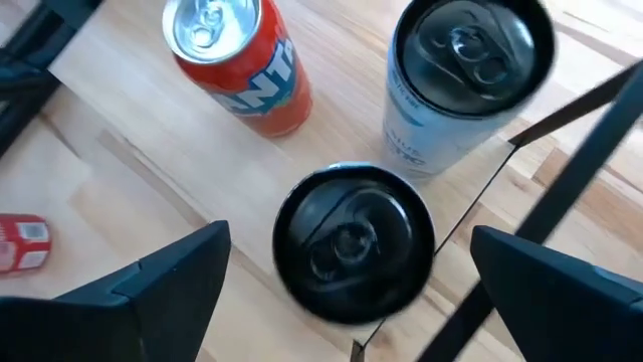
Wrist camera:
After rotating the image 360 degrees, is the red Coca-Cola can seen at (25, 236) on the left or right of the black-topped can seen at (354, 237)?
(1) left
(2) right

(1)

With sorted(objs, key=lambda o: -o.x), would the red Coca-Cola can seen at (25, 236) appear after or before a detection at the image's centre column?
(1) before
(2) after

(2)

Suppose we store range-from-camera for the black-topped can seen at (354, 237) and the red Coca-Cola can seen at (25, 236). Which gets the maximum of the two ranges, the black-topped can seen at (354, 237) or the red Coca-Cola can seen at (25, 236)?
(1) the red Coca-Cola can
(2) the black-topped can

(1)

